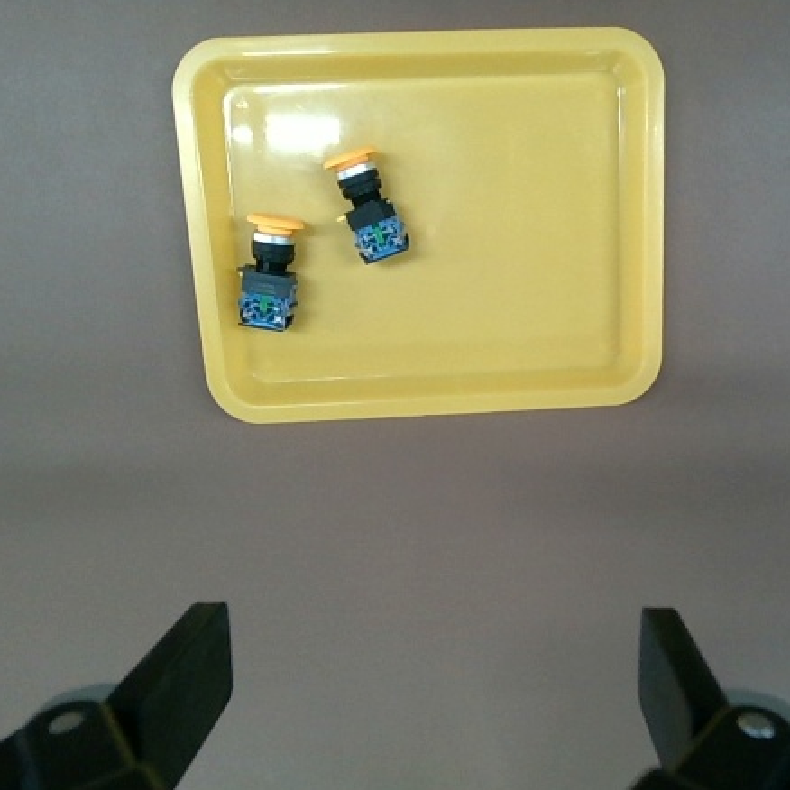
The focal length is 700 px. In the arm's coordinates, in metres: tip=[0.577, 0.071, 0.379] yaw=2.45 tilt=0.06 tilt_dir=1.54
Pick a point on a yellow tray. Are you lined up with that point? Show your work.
Yellow tray: at (520, 204)
Spot straight below the gripper: (449, 364)
Gap right in the image ≈ 0.055 m
Gap up in the image ≈ 0.119 m
Image right, in the arm's axes = (cos(yaw), sin(yaw)) = (cos(2.45), sin(2.45)) = (-0.770, 0.638)
Image up, in the arm's axes = (-sin(yaw), cos(yaw)) = (-0.638, -0.770)
Move = gap right × image right + gap up × image up = 0.055 × (-0.770, 0.638) + 0.119 × (-0.638, -0.770) = (-0.118, -0.057) m
New position = tip + move = (0.577, 0.071) + (-0.118, -0.057) = (0.459, 0.014) m
Distance to move = √((-0.118)² + (-0.057)²) = 0.131 m
Lined up (within 0.02 m)? 0.131 ≥ 0.02, so no
